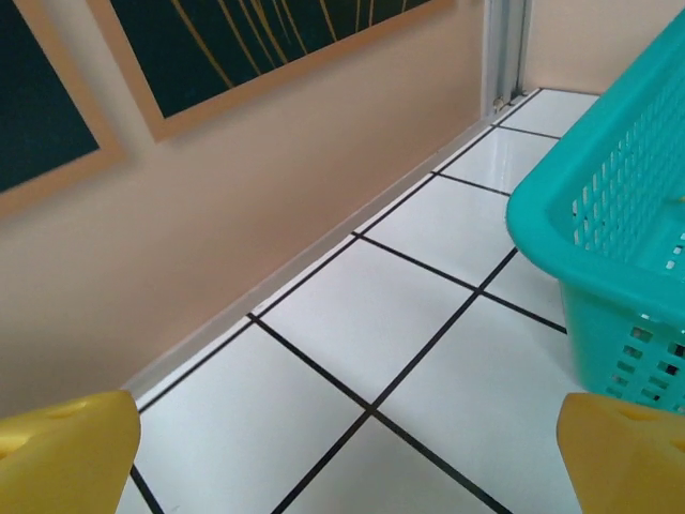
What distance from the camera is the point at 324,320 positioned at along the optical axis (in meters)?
0.261

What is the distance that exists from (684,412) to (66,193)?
12.27 inches

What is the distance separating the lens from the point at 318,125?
348 millimetres

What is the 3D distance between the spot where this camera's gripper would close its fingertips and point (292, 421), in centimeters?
13.2

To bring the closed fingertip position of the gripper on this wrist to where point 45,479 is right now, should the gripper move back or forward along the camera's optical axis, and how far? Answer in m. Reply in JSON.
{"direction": "back", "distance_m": 0.027}

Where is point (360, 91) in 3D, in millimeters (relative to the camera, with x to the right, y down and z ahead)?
(17, -146, 368)

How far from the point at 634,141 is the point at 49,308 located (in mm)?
333

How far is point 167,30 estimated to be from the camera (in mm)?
249

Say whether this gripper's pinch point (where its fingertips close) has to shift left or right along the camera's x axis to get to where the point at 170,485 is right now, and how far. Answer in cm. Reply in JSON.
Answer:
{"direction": "left", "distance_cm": 8.2}

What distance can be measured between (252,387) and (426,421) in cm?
9.6

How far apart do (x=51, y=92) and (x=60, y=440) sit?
0.218 meters

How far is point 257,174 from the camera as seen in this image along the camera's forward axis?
0.321 m

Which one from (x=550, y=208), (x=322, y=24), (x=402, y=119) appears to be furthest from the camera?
(x=402, y=119)

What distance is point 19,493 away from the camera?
0.202 feet

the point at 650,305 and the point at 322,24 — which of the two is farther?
the point at 322,24

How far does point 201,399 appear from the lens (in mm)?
234

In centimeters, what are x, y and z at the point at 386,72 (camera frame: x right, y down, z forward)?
(4.2, -17.0, 38.4)

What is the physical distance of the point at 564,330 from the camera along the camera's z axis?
22.7 cm

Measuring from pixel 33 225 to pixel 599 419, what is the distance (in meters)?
0.273

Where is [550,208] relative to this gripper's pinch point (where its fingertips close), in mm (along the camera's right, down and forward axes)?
(71, -52, 51)

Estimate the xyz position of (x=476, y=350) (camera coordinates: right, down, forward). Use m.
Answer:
(0.073, 0.049, 0.226)

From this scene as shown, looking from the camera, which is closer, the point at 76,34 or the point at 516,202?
the point at 516,202

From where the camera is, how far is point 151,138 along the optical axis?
26.3 centimetres

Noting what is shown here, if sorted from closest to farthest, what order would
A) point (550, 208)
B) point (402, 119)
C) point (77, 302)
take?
point (550, 208), point (77, 302), point (402, 119)

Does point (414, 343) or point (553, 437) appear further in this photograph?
point (414, 343)

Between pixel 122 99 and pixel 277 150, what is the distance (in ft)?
0.376

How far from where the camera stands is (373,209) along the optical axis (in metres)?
0.347
